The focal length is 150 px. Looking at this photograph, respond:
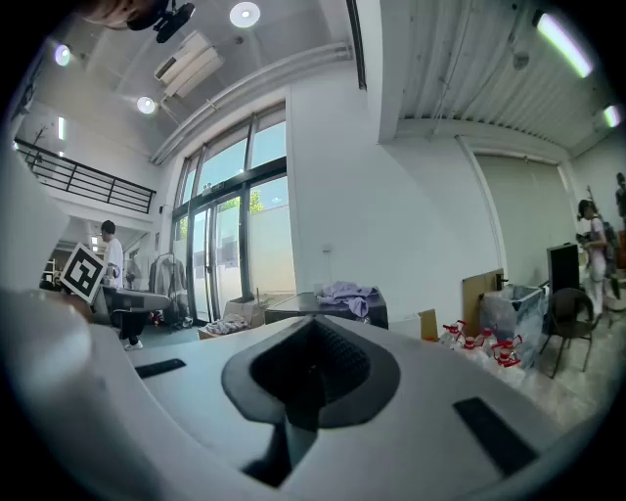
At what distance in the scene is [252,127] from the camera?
2.649 meters

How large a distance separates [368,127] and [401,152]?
0.557m

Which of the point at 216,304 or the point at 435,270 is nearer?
the point at 435,270

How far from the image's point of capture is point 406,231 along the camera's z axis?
53.07 inches

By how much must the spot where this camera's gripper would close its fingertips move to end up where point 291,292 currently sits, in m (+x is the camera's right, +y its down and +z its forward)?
(-0.325, 0.580, 1.884)

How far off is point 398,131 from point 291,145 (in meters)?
1.420

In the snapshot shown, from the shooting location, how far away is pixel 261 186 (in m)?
2.368

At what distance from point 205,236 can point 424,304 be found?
12.176 ft

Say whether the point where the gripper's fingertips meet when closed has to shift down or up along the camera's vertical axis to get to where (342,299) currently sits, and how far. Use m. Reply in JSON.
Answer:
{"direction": "down", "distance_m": 0.225}

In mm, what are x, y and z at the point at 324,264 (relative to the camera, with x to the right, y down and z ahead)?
(89, 190, 1545)

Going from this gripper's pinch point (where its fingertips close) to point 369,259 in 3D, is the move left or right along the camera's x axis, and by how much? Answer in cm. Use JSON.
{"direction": "right", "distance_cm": 54.0}

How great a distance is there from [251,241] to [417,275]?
2.297 m

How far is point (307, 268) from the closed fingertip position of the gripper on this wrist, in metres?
1.499

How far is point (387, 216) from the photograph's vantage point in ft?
4.636

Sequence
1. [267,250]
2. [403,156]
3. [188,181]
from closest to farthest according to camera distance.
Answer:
[403,156]
[267,250]
[188,181]

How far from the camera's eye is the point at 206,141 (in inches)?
125.37

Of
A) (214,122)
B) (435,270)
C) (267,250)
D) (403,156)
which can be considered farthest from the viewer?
(214,122)

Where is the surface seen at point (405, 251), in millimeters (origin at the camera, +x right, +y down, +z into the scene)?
(886, 53, 1332)

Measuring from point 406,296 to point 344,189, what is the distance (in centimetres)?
129.1

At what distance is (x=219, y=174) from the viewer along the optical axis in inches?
110.83

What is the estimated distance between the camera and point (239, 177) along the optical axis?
2415 mm

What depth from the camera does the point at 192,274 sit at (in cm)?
270.3

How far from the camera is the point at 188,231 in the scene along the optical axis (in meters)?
2.796

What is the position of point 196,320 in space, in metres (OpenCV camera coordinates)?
(-2.633, 1.626, 2.525)

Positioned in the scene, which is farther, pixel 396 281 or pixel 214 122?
pixel 214 122

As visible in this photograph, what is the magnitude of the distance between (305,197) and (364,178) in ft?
2.304

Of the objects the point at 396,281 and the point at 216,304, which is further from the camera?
the point at 216,304
